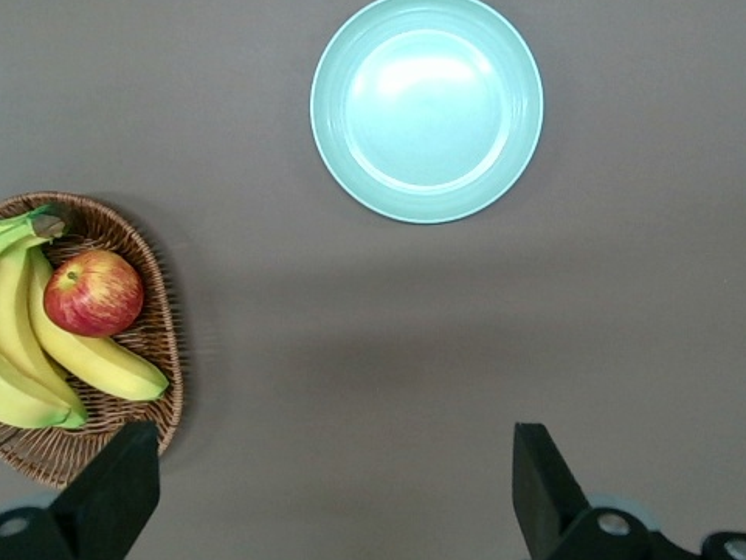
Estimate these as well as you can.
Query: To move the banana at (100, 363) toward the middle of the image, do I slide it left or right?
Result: Right
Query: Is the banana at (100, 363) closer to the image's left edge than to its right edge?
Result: Yes
